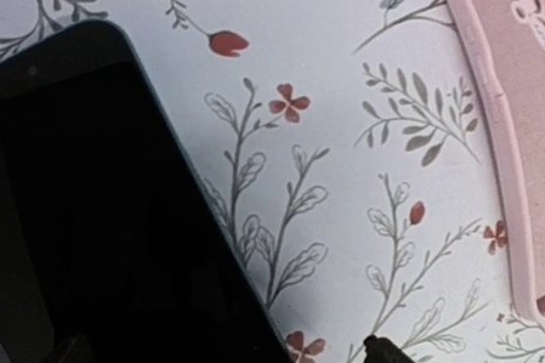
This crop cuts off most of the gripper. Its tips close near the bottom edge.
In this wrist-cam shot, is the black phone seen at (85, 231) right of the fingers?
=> Nope
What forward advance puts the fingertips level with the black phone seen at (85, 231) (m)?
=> 0.020
